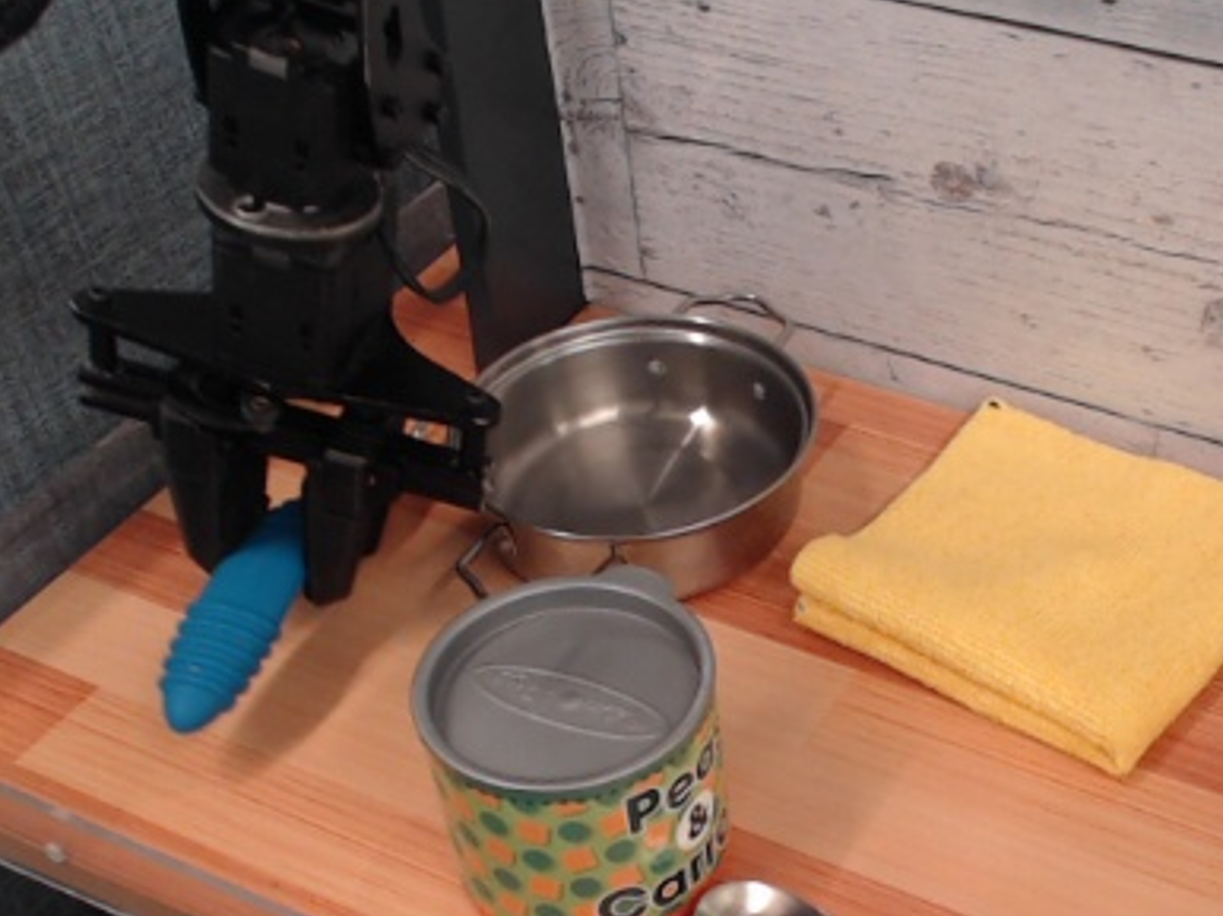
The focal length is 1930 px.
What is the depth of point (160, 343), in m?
0.455
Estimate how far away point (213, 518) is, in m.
0.482
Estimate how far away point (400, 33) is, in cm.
41.0
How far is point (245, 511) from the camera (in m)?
0.505
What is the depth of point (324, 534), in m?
0.480
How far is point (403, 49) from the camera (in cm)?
41.4
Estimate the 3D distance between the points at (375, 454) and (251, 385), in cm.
3.2
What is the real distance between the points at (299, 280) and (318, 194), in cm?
2.4
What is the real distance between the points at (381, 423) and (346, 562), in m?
0.039
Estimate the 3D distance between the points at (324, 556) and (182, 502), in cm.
3.7
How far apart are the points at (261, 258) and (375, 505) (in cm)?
6.7
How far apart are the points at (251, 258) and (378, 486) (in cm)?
6.3
